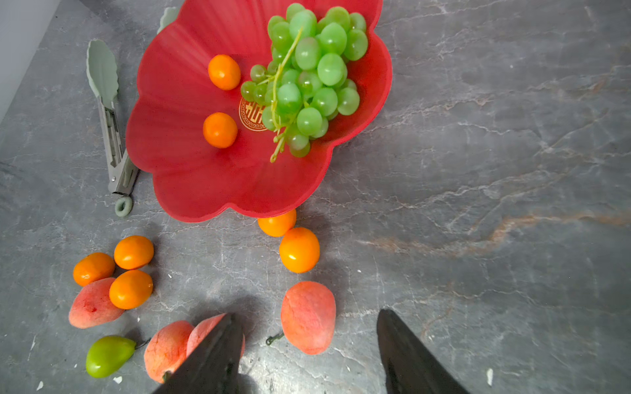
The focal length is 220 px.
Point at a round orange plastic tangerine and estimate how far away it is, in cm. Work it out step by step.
Location: (224, 71)
Opposite edges: (213, 83), (235, 61)
Span in the image = sqrt((235 - 213)^2 + (83 - 61)^2) = 31 px
True span ≈ 3.2 cm
Depth = focal length * true span / span in the image = 220 * 3.2 / 31 = 22.7 cm
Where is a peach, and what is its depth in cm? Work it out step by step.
Location: (307, 309)
Opposite edges: (281, 315), (335, 320)
Span in the image = sqrt((335 - 281)^2 + (320 - 315)^2) = 54 px
True span ≈ 3.6 cm
Depth = focal length * true span / span in the image = 220 * 3.6 / 54 = 14.7 cm
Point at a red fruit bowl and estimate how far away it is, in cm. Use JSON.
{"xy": [207, 179], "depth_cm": 21.0}
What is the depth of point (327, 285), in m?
0.18
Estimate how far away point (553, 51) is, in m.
0.17
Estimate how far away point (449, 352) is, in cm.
15.0
